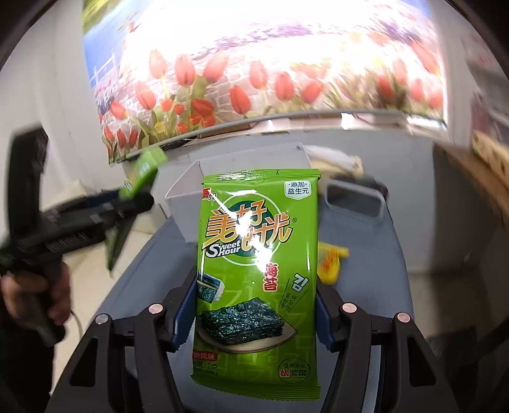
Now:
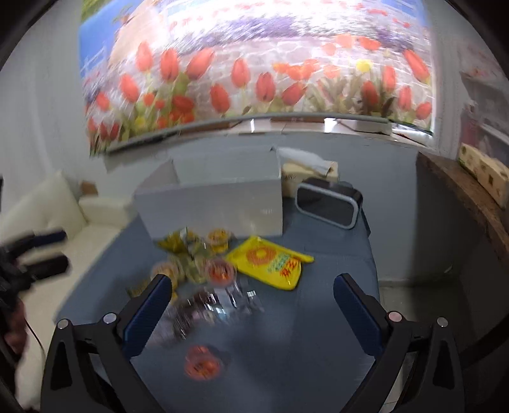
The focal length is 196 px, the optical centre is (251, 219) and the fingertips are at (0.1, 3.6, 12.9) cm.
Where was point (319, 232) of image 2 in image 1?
[350, 226]
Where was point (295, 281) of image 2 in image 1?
[336, 275]
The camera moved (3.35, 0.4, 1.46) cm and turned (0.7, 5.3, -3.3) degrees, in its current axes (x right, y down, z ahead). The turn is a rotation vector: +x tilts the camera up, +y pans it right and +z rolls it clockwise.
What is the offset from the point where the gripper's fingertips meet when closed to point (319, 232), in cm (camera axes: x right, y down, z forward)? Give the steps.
Same point in image 1: (350, 226)
Lens distortion: small
Corrected for the turn = (350, 226) rotated by (-0.7, -5.3, 3.3) degrees = (328, 233)
Parallax in x = 328 - 319 = 9 px, too small to triangulate
Estimated depth ≈ 36.0 cm
Right of the camera ≈ 13.1 cm
Down from the camera ≈ 2.4 cm
Offset = (right, down, depth) - fingertips = (13.1, 2.4, 36.0) - (0.1, 3.6, 12.9) = (13.0, -1.2, 23.1) cm
Between the fingers? no
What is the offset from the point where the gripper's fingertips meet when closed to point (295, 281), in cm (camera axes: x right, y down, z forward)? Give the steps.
Same point in image 1: (336, 275)
Lens distortion: too large to triangulate
Estimated depth ≈ 25.4 cm
Right of the camera ≈ 6.1 cm
Down from the camera ≈ 8.6 cm
Offset = (right, down, depth) - fingertips = (6.1, 8.6, 25.4) - (0.1, 3.6, 12.9) = (6.0, 5.0, 12.5) cm
Between the fingers? no
